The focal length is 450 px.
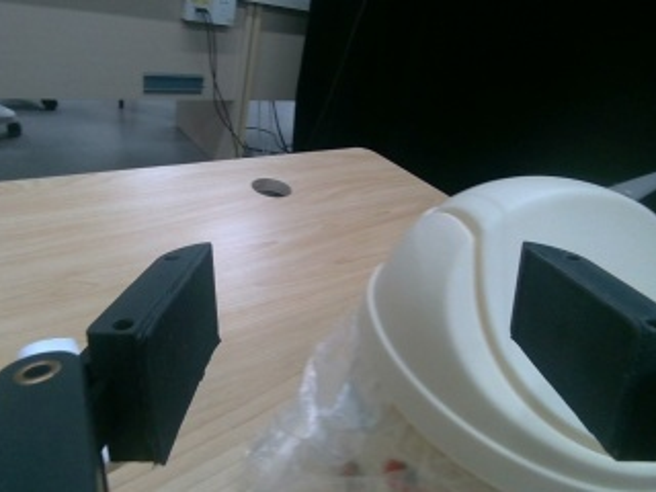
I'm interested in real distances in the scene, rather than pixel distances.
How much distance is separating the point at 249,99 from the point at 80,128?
771 millimetres

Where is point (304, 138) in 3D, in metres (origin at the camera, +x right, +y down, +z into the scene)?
(-0.086, -0.393, 1.625)

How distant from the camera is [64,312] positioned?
0.313 metres

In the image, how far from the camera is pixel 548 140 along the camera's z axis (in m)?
1.155

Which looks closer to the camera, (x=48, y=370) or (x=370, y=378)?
(x=48, y=370)

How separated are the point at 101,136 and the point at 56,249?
1.699 meters

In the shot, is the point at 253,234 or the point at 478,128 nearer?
the point at 253,234

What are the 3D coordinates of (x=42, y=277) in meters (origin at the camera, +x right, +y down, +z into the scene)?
(-0.219, 0.024, 0.335)

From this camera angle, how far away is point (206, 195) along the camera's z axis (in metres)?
0.494

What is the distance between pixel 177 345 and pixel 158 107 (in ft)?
8.047

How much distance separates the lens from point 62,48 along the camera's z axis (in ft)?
4.084

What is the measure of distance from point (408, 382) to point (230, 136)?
171.9 cm

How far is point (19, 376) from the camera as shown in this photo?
0.060m

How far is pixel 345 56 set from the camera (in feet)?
4.723

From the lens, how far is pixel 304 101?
5.114 feet

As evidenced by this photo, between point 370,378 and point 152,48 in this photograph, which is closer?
point 370,378

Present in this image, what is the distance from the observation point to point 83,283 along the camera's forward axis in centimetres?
34.0

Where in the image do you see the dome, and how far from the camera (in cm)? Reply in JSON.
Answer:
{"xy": [429, 300], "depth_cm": 14.9}
